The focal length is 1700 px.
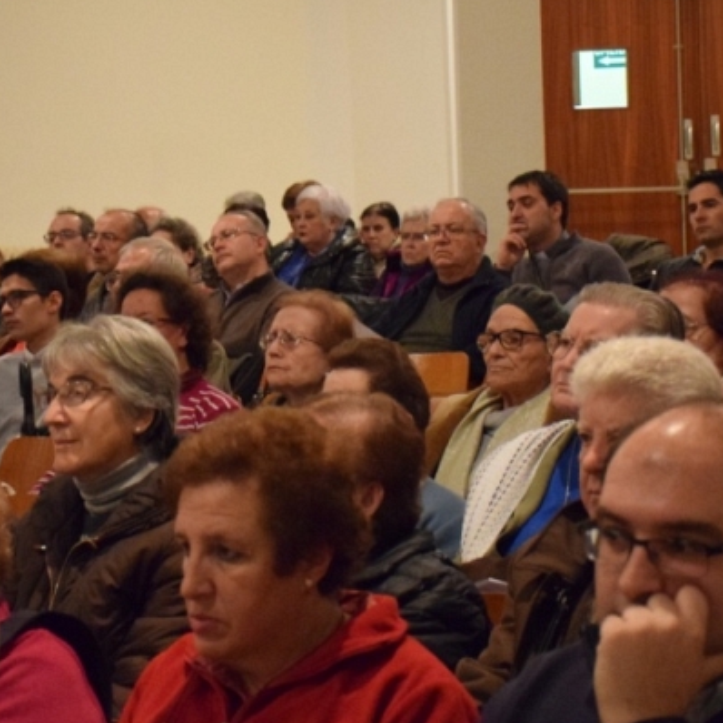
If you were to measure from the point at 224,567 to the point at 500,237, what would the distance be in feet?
20.0

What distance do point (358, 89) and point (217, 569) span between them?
9.34m

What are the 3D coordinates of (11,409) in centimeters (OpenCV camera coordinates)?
(-109, 15, 529)

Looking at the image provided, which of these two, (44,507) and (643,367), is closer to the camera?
(643,367)

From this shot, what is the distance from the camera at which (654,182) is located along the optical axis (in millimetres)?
10861

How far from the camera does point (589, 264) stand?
22.1 feet

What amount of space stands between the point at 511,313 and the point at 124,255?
253 cm

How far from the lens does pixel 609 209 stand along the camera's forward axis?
1090 cm

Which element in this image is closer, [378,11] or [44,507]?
[44,507]

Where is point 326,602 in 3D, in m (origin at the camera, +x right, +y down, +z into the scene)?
(-0.05, 0.32, 2.30)

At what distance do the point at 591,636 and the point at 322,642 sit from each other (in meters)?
0.48

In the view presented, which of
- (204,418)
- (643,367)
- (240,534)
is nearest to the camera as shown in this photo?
(240,534)

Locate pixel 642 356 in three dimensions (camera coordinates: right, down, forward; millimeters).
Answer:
(445, -8, 2717)

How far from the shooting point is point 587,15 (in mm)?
10721

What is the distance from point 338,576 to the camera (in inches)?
91.2

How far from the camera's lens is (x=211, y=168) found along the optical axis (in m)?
11.1

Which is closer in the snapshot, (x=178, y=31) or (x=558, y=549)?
(x=558, y=549)

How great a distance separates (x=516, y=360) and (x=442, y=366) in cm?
117

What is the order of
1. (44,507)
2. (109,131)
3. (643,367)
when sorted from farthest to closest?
(109,131) → (44,507) → (643,367)

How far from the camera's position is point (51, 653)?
94.2 inches

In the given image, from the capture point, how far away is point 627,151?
427 inches

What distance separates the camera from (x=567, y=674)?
1.95m

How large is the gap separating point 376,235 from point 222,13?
2.60 metres
